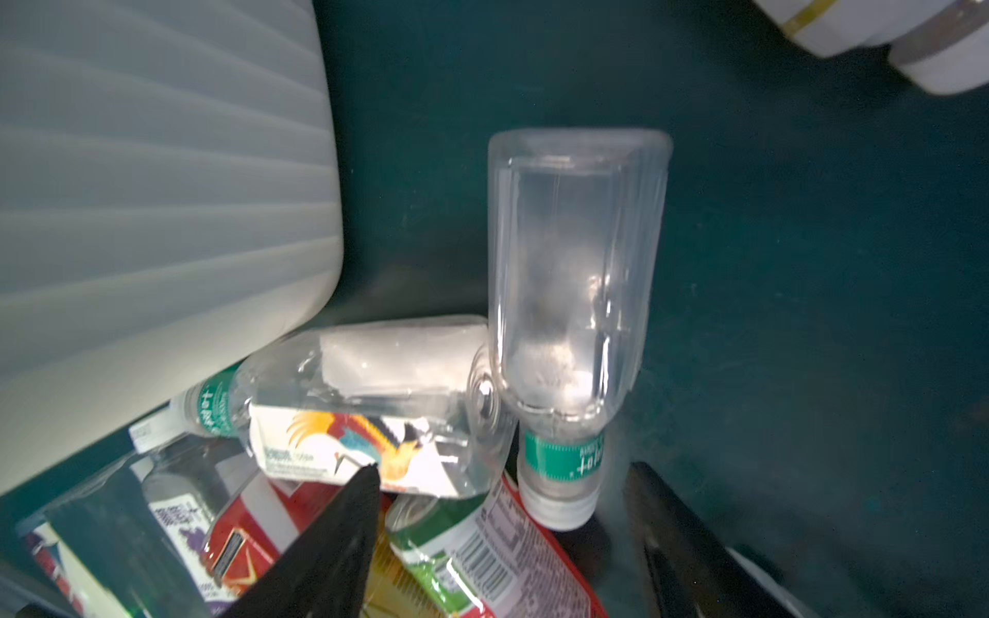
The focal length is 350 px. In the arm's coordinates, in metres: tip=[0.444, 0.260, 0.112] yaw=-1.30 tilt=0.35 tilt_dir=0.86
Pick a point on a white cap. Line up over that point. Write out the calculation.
White cap: at (561, 516)
Where the gripper would land: (516, 418)
Error right in the image ~ 0.019 m
Error up in the image ~ -0.052 m
Image right, in the arm's axes = (cos(yaw), sin(yaw)) = (cos(-1.30), sin(-1.30)) = (0.267, -0.964)
Image up, in the arm's axes = (-sin(yaw), cos(yaw)) = (0.964, 0.267)
Move = error right * image right + error up * image up = 0.019 * (0.267, -0.964) + (-0.052) * (0.964, 0.267) = (-0.045, -0.032) m
Target = tip + move = (0.444, 0.260) + (-0.045, -0.032) = (0.399, 0.228) m
Length of the move = sqrt((-0.045)**2 + (-0.032)**2) = 0.055 m
Lined up before moving (within 0.02 m)? 0.055 >= 0.02, so no
